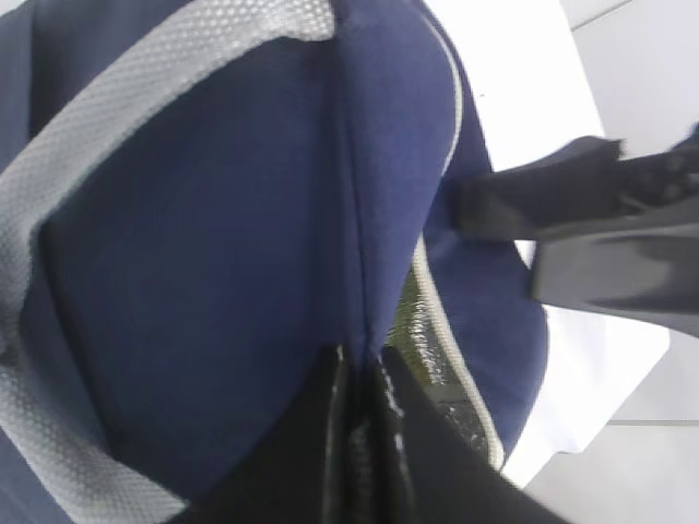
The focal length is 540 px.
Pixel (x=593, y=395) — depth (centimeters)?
It's about 65.5 centimeters away.
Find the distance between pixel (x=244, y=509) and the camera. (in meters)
I'd estimate 0.062 meters.
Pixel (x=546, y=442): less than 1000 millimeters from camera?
Yes.
